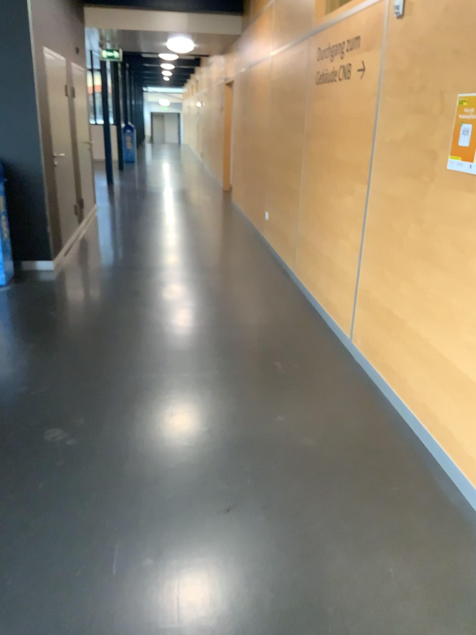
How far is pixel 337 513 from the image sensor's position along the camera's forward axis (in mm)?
2053

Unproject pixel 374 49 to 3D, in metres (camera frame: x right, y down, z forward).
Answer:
(0.76, -1.45, 2.95)

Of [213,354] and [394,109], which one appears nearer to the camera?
[394,109]

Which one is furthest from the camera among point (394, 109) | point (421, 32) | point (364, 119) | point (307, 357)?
point (307, 357)

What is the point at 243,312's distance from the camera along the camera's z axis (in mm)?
4160

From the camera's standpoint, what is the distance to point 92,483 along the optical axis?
85.8 inches

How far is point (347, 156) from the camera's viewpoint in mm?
3467

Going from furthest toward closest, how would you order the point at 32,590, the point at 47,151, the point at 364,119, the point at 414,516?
1. the point at 47,151
2. the point at 364,119
3. the point at 414,516
4. the point at 32,590

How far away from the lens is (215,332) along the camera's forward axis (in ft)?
12.3

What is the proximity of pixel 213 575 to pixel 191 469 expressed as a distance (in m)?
0.58

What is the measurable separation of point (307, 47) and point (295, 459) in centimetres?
394

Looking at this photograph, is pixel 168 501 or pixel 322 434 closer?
pixel 168 501

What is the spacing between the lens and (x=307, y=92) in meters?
4.83

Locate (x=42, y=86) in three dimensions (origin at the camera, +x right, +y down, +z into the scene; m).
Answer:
(-1.65, -1.90, 4.52)

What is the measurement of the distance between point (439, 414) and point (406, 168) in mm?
1182

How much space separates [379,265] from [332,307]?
38.9 inches

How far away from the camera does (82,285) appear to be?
465 cm

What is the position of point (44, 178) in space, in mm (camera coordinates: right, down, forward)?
(-1676, -1149, 4641)

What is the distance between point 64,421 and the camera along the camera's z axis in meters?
2.61

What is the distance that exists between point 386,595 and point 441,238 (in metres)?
1.43

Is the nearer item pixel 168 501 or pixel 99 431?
pixel 168 501

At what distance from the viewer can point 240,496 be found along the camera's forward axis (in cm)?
213

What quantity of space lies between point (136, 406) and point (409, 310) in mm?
1463
